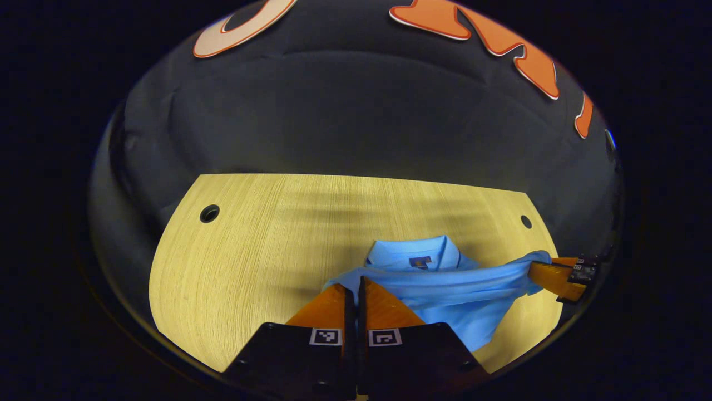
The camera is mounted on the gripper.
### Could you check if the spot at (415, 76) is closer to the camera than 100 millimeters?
Nope

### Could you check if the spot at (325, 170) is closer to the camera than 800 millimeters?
Yep

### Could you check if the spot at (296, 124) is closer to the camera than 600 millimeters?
Yep

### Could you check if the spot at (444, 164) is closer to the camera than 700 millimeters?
Yep

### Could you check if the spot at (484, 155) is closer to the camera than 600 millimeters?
Yep

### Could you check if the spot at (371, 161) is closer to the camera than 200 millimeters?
Nope

